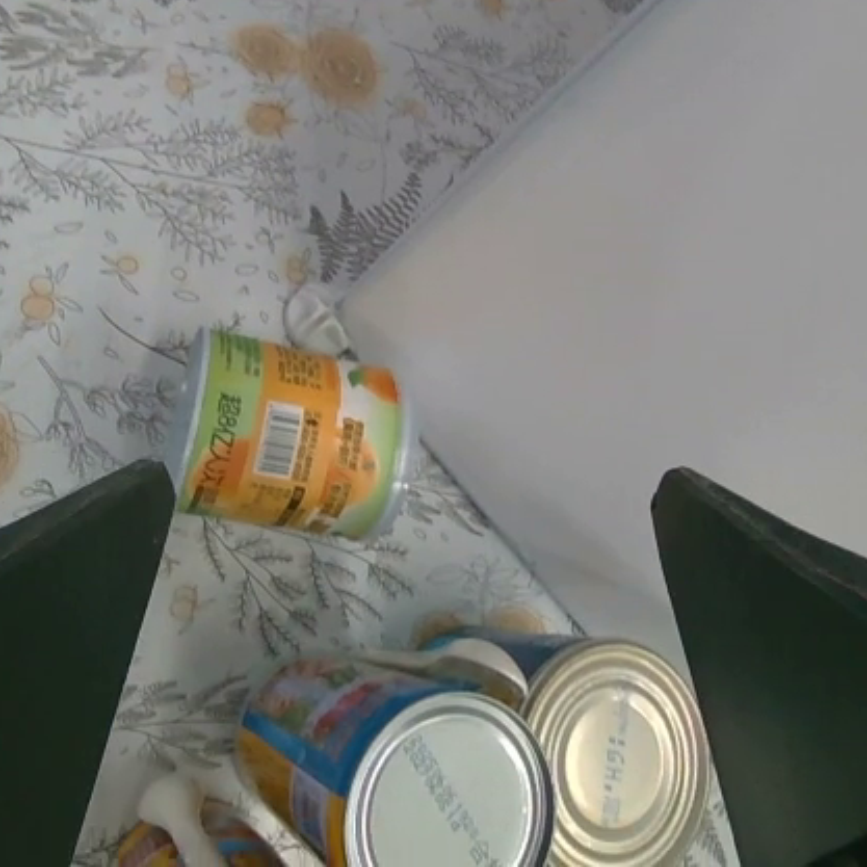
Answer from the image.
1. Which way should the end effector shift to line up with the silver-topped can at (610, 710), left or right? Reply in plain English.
From the hand's current position, the silver-topped can at (610, 710) is to the right.
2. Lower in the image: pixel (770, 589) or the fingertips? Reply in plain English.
Pixel (770, 589) is lower in the image.
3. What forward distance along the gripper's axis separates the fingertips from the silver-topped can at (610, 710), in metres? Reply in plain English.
The approach depth from the fingertips to the silver-topped can at (610, 710) is about 0.010 metres.
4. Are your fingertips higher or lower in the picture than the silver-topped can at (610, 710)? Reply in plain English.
In the picture, the fingertips appear higher than the silver-topped can at (610, 710).
